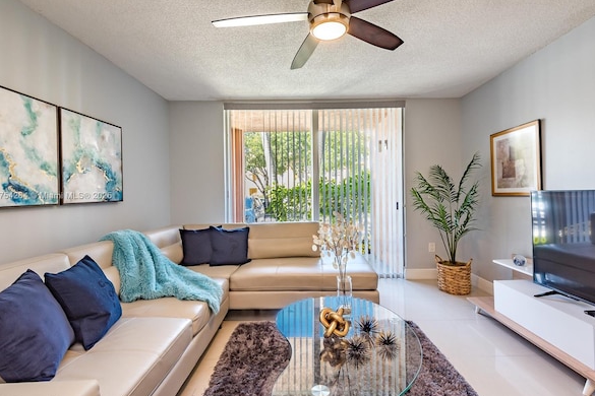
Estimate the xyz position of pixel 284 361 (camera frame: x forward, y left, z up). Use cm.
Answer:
(199, 9, -116)

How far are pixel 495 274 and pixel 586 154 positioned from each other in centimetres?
160

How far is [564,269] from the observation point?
6.23 feet

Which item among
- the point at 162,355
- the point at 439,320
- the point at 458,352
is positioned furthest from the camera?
the point at 439,320

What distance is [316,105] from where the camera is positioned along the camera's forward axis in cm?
379

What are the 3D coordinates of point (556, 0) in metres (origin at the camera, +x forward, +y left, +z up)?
(1.81, -1.75, 1.33)

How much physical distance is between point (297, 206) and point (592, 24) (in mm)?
3221

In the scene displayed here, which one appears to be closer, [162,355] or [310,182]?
[162,355]

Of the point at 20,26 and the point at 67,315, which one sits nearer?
the point at 67,315

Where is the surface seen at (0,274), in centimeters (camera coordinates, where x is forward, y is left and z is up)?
(141, 143, -37)

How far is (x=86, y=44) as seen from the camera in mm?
2410

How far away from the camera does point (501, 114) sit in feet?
9.83

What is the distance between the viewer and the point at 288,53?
2506 millimetres

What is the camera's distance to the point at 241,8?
1915mm

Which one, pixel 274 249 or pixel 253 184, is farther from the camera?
pixel 253 184

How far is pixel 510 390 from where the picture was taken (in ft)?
5.46

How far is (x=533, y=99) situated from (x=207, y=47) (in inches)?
119

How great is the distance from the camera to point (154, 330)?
5.25ft

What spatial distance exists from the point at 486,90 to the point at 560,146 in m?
1.28

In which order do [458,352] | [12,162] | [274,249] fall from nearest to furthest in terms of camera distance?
[12,162]
[458,352]
[274,249]

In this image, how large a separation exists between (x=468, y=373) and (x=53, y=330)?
2375 millimetres

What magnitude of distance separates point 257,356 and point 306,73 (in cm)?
266

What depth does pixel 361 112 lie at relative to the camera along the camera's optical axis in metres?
3.86
